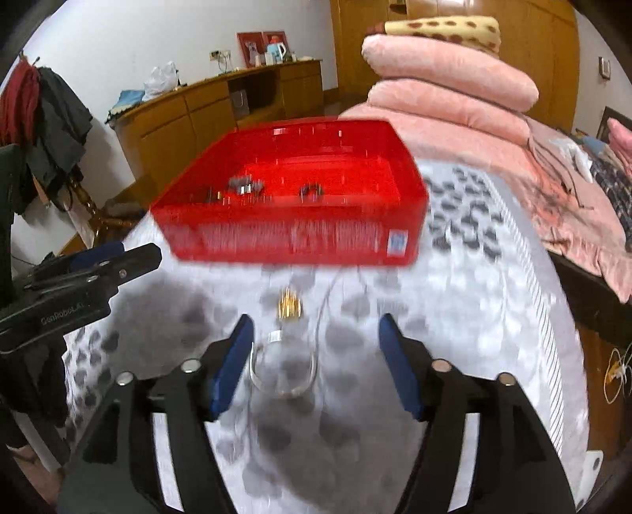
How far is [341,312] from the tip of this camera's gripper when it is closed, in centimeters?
5.3

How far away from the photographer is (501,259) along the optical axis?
0.193 meters

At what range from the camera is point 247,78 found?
1.595 m

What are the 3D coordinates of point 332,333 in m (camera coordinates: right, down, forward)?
(0.011, 0.053, 0.169)

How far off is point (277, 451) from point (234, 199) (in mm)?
285

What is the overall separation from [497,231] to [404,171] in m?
0.130

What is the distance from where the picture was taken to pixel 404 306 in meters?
0.177

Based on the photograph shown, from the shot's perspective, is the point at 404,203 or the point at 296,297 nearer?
the point at 404,203

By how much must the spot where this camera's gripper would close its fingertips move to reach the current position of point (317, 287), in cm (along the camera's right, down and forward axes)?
(-0.1, -1.4, 6.8)

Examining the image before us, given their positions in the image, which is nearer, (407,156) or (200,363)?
(200,363)

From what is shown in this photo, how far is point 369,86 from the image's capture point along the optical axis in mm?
2966

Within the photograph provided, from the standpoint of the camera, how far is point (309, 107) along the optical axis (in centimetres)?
226.2

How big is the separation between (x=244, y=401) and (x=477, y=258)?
234mm

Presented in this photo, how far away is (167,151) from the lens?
1.221m

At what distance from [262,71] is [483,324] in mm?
2175

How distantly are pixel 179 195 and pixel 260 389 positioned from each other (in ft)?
0.703

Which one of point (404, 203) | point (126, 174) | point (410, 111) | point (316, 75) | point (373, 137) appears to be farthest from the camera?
point (316, 75)

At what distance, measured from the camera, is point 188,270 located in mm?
224

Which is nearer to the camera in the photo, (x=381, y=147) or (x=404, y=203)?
(x=404, y=203)

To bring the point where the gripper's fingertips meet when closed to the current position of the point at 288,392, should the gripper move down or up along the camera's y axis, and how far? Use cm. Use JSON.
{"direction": "down", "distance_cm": 5.0}

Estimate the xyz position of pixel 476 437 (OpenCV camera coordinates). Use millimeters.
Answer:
(103, 115, 99)

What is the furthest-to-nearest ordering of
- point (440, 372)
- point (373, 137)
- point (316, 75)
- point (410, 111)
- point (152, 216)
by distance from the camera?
point (316, 75) > point (410, 111) > point (373, 137) > point (152, 216) > point (440, 372)

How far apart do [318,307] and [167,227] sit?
156 mm

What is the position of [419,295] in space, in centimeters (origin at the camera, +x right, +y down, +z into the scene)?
(8.2, 2.9, 18.1)

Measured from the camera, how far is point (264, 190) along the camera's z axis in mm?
312

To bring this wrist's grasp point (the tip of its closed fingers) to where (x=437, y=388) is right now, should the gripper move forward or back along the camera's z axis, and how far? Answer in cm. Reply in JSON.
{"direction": "back", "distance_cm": 6.7}

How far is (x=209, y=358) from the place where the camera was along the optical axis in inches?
3.08
